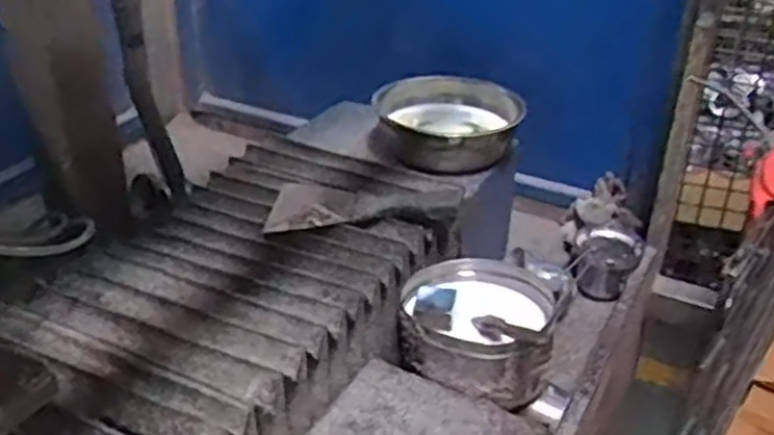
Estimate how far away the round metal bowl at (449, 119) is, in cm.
101.1
